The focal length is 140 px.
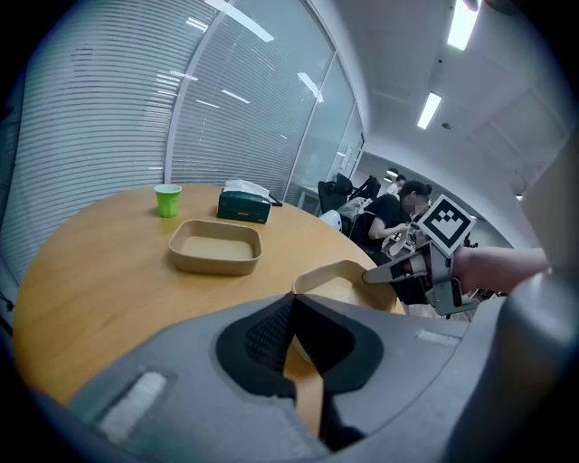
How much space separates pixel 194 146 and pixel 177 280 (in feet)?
2.401

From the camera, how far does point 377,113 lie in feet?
8.787

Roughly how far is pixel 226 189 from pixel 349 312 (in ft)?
1.433

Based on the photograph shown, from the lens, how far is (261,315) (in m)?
0.072

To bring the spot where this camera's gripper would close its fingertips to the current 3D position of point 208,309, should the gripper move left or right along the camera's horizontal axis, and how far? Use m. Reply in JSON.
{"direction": "left", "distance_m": 0.127}

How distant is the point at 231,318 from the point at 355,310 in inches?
2.96

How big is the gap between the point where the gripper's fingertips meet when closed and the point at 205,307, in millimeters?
155

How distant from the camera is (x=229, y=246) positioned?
11.37 inches

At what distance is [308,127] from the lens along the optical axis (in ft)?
3.930

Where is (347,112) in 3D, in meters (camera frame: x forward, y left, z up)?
(1.693, -0.889, 1.814)

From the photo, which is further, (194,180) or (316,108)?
(316,108)

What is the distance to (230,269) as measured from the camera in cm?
21.7

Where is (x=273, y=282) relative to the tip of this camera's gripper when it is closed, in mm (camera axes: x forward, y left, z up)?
(140, 42, -54)

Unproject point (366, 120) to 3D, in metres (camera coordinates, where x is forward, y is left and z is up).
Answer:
(2.465, -1.753, 2.485)

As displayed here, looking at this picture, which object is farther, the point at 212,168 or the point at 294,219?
the point at 212,168

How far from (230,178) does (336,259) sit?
0.846 m

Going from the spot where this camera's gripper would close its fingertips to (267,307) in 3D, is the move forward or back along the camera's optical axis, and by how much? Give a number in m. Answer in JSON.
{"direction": "back", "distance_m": 0.026}

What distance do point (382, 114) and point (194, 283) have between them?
4.709 meters

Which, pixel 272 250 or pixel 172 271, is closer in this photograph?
pixel 172 271

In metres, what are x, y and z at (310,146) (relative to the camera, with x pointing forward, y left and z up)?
(1.415, -0.218, 0.924)

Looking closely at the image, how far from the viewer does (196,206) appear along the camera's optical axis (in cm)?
40.7

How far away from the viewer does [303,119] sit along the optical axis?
110.1 cm

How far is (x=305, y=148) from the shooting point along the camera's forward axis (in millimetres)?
1357

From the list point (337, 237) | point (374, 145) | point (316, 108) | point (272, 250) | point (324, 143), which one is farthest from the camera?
point (374, 145)

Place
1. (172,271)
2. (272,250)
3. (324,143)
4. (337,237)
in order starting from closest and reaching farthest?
(172,271), (272,250), (337,237), (324,143)

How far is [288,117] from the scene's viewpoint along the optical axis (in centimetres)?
95.4

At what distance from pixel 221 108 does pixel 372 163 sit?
161.80 inches
